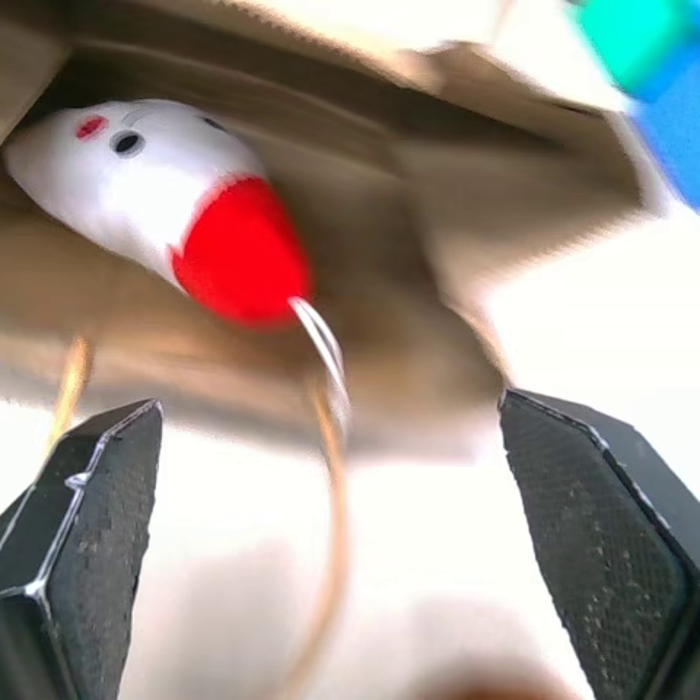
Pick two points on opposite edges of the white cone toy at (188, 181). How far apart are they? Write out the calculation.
True size ≈ 4.6 cm
Endpoints: (140, 264), (220, 128)
Size in pixels = √((220 − 140)² + (264 − 128)²) = 158 px
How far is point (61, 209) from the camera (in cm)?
16.4
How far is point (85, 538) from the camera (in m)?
0.07
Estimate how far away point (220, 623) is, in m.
0.14
